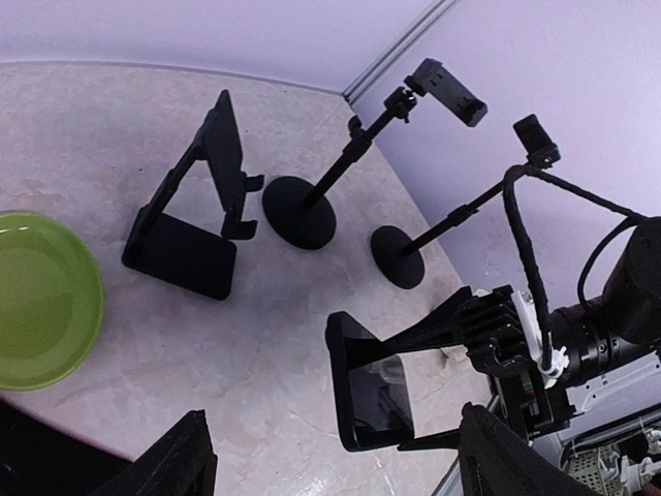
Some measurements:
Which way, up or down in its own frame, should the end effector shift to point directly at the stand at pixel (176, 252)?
Move down.
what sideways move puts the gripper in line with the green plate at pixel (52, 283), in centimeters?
I'd say 23.4 cm left.
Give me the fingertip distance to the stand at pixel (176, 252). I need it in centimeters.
29.4 cm.
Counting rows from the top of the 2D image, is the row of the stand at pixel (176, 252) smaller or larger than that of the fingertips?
The row number is smaller for the stand at pixel (176, 252).
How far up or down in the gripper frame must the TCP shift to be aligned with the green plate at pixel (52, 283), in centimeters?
The gripper should go 4.6 cm down.
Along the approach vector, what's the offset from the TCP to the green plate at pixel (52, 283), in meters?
Around 0.144 m to go.
